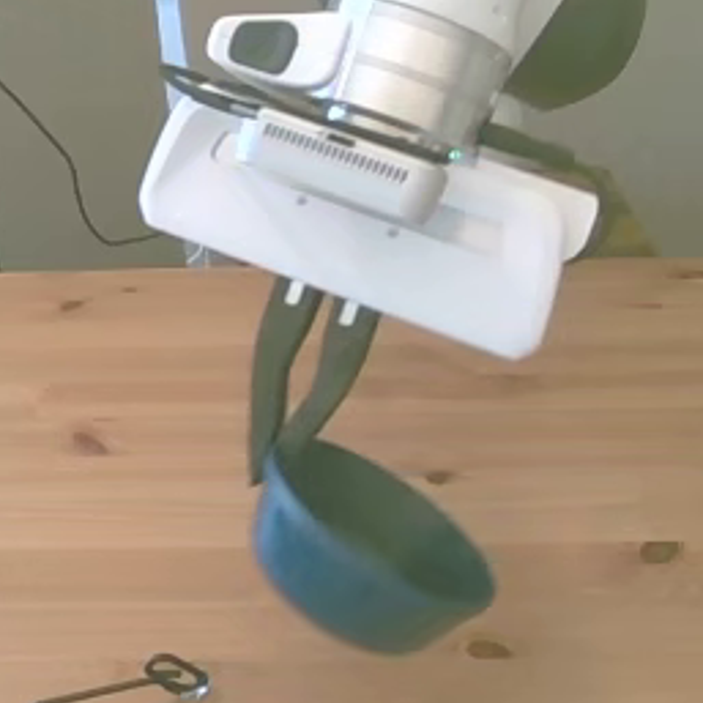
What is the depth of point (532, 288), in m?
0.459
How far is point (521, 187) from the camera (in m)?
0.460
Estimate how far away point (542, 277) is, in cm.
45.8
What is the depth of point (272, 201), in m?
0.489
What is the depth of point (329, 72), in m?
0.458
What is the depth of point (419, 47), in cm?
44.5
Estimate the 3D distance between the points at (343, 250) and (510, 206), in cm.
7.6
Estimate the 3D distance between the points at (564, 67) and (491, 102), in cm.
10.0
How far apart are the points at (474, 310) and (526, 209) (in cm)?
4.9
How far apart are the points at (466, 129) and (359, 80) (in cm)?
5.2
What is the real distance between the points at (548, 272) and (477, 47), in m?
0.100
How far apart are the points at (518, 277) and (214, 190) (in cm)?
14.5
